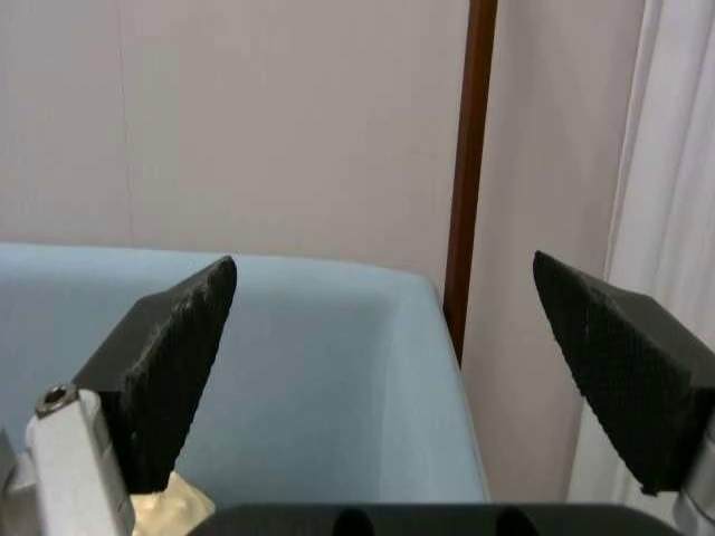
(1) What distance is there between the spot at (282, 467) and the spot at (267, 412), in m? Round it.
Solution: 0.05 metres
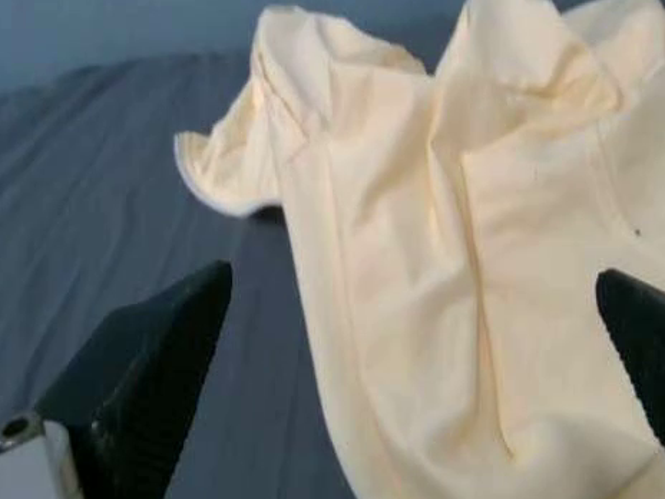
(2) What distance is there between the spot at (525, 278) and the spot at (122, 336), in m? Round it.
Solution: 0.20 metres
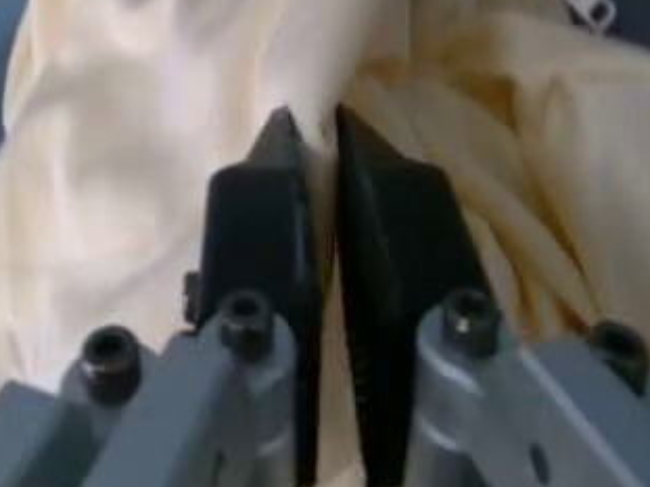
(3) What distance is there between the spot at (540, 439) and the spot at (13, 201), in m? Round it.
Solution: 0.17 metres
